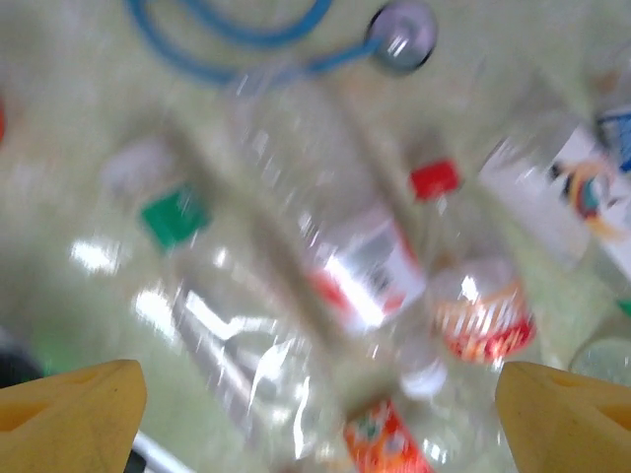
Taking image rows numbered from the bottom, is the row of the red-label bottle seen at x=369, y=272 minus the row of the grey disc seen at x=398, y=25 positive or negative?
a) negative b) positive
a) negative
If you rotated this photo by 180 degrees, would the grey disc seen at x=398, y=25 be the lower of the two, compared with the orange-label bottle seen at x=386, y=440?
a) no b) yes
b) yes
